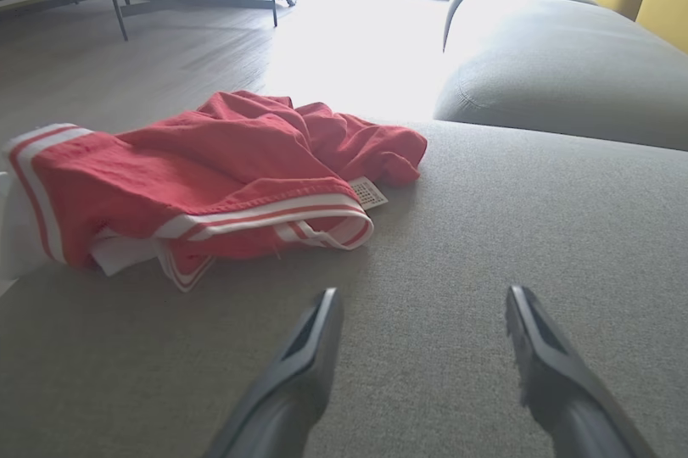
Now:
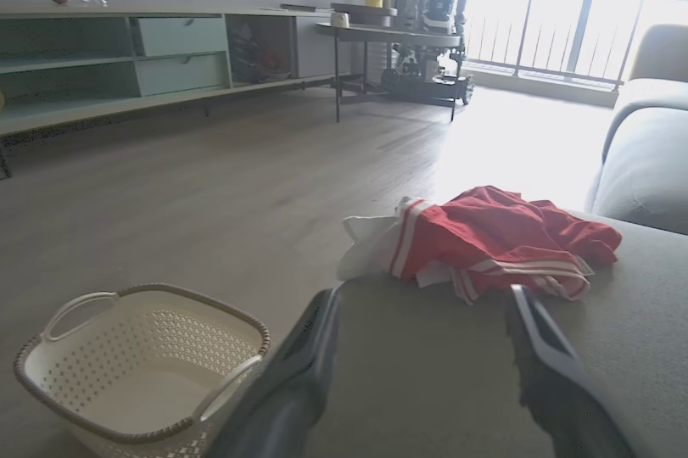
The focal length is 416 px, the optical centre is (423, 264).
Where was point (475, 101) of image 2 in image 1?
[302, 1]
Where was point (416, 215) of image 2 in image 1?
[31, 159]
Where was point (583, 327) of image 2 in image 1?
[362, 291]
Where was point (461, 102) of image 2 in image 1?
[285, 3]
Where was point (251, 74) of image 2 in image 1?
out of view
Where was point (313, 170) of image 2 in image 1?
[94, 106]
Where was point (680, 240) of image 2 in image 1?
[504, 135]
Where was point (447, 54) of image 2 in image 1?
out of view
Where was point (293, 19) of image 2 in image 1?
out of view
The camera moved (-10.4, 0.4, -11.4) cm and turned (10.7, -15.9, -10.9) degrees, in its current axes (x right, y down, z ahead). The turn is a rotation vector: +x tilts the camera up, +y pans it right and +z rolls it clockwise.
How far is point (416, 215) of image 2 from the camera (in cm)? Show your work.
Same point in image 1: (31, 159)
Lens distortion: too large to triangulate
Depth ≈ 33.6 cm
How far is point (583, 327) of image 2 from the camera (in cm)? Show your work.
Same point in image 1: (362, 291)
Lens distortion: small
Without the rotation = (362, 291) rotated by (-10.7, 15.9, 10.9) degrees = (466, 369)
Shift in x = 466 - 583 = -117 px
Pixels from centre = 466 - 423 = 43 px
Depth = (focal length · move right - pixels from centre · move ahead) / shift = (416 · (-10.4) - 43 · (-11.4)) / (-117) = (-4326.4 - (-490.2)) / (-117) = -3836.2 / (-117) = 32.8 cm
